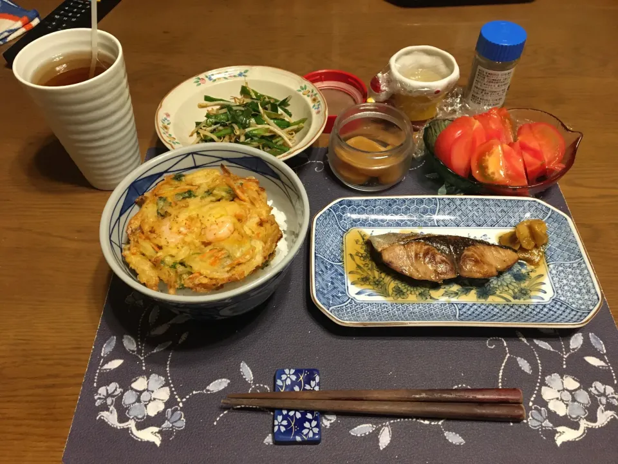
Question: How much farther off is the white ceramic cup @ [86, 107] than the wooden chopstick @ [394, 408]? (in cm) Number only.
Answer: 7.0

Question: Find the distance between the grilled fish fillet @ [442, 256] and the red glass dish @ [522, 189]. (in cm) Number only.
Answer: 11.7

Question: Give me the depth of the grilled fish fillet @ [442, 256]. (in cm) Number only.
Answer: 43.4

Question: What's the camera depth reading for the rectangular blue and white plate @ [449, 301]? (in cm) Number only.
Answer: 42.2

